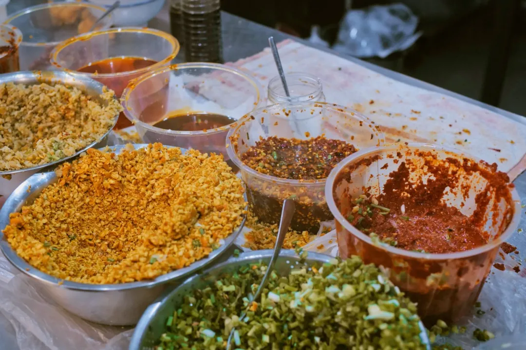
Question: For the yellow fried crumb topping at [127, 215] and the clear plastic container at [422, 269], how much farther from the camera is the first, in centimetres?
Answer: 10.0cm

Question: closer one? the plastic bag at [376, 31] / the glass jar at [295, 89]
Answer: the glass jar

Question: Which is closer to where the photo was taken from, point [258, 54] or point [434, 275]?
Answer: point [434, 275]

